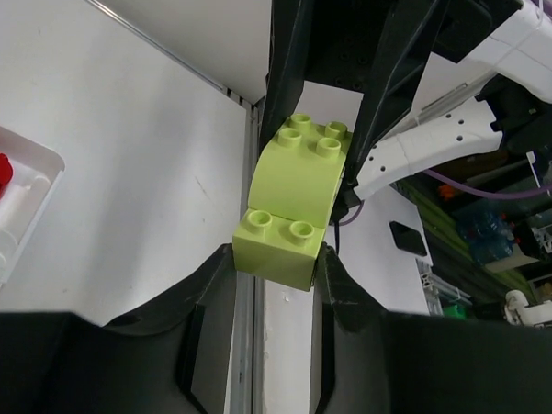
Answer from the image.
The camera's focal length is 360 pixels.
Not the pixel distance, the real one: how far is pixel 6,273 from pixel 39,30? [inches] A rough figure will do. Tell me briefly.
The distance from pixel 6,273 to pixel 39,30 is 13 inches.
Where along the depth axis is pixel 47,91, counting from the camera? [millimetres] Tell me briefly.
Pixel 47,91 appears at a camera distance of 420 millimetres.
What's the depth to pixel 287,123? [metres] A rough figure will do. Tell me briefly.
The camera sees pixel 287,123 at a depth of 0.16 metres.
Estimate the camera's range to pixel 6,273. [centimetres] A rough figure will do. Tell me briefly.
Pixel 6,273 appears at a camera distance of 28 centimetres.
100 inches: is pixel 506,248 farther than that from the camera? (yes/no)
Yes.
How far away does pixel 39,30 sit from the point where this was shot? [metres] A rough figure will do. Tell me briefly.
From the viewpoint of this photo, pixel 39,30 is 0.45 metres away.
